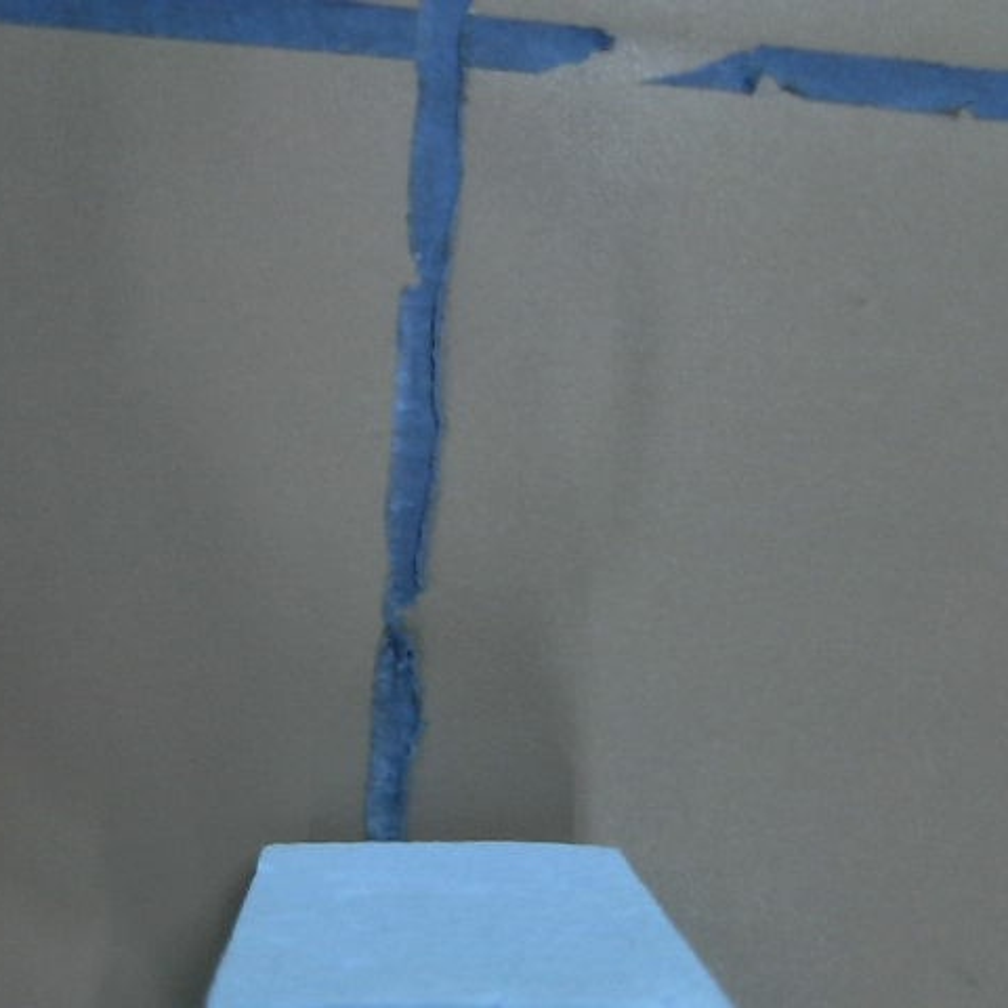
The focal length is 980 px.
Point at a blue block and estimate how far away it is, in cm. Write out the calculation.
Position in the image: (347, 925)
Opposite edges: (238, 925), (670, 925)
Size in the image = 670 - 238 = 432 px
True size ≈ 6.1 cm
Distance from the camera = focal length × true size / size in the image = 980 × 6.1 / 432 = 13.8 cm
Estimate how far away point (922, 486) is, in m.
0.186
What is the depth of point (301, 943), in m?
0.130
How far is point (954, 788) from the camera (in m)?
0.184
